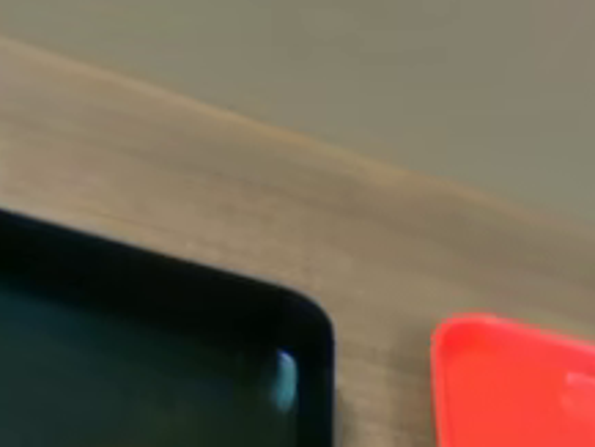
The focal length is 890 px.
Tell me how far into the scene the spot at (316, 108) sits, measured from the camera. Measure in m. 0.644 metres
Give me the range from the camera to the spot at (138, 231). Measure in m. 0.497 metres
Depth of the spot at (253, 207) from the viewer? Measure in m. 0.549 metres
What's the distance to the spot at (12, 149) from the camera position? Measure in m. 0.520 metres
